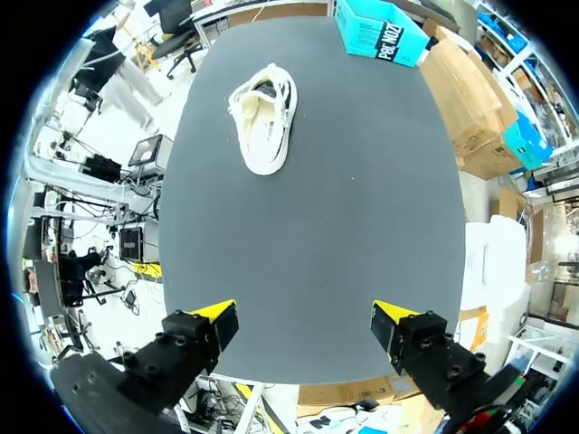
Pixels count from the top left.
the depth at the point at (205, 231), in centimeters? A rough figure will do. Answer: 34 cm
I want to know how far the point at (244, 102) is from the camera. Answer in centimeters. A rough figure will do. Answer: 26 cm
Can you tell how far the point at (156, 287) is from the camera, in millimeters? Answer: 1119 mm
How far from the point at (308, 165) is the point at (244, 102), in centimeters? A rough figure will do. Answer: 17 cm
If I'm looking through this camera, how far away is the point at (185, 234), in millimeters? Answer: 336 mm
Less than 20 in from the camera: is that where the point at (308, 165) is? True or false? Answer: true
